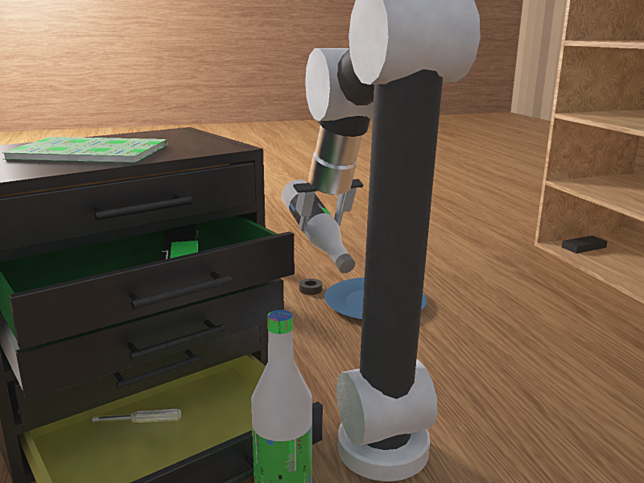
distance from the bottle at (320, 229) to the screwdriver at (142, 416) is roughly 427 mm
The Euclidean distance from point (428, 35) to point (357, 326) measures 788 mm.
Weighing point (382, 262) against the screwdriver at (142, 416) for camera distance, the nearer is point (382, 262).
